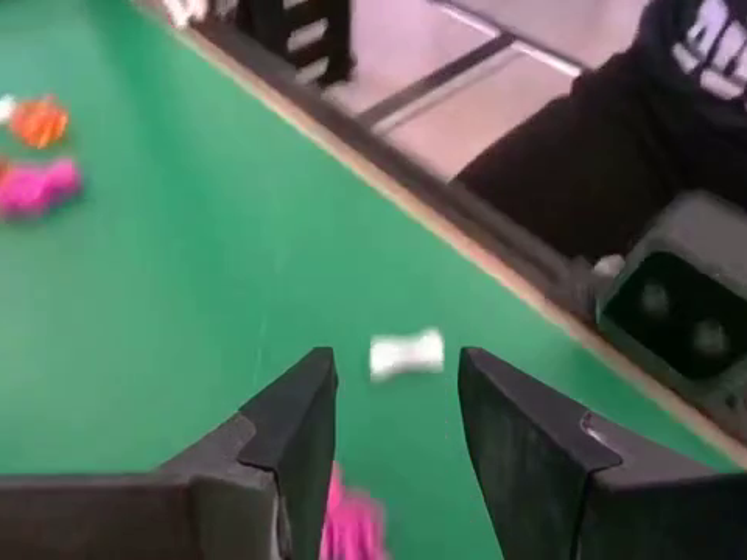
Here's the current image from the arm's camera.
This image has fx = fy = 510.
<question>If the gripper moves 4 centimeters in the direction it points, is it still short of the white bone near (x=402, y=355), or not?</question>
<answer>Yes</answer>
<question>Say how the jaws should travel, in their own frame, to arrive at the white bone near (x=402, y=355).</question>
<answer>Right: 0.8 centimeters, down: 2.9 centimeters and forward: 6.2 centimeters</answer>
